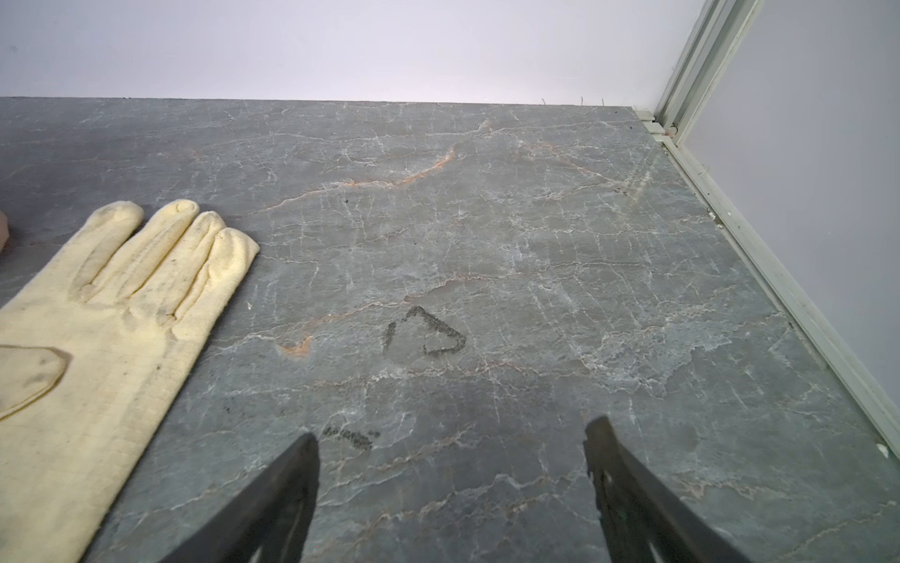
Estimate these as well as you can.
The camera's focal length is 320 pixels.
Query: Check whether the cream fabric glove at pixel (104, 327) lies right of the TCP. Reply YES or NO.
Result: NO
Query: How far to go forward till I'm level with the cream fabric glove at pixel (104, 327)?
Result: 89 mm
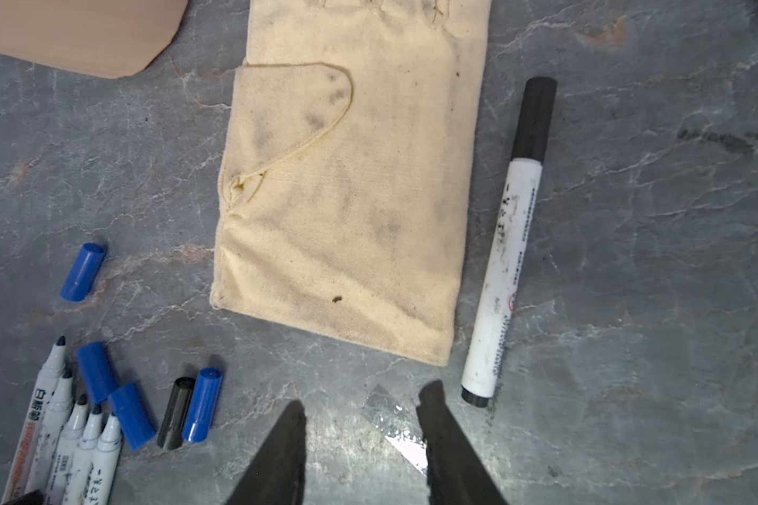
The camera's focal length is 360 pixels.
Query: Check whether the black cap at pixel (541, 87) lies right of the TCP. Reply YES or NO.
Result: YES
Query: How far to go forward till I'm level with the beige glove at pixel (343, 180)?
Result: 112 mm
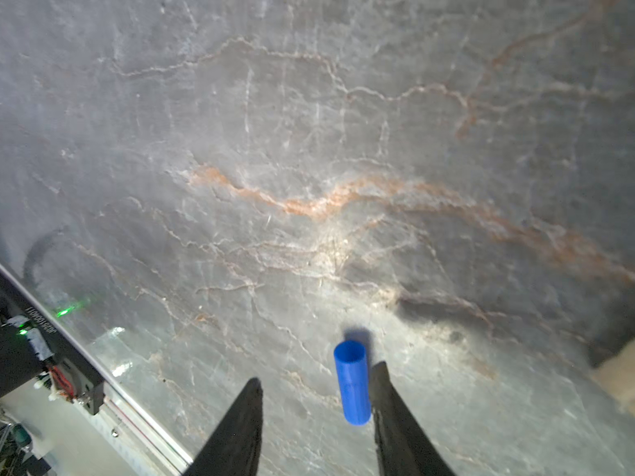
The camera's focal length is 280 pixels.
Query: Check whether the blue cap at pixel (350, 352) lies right of the TCP. Reply YES or NO.
Result: YES
Query: How far to go forward till I'm level with the blue cap at pixel (350, 352)?
Result: 24 mm
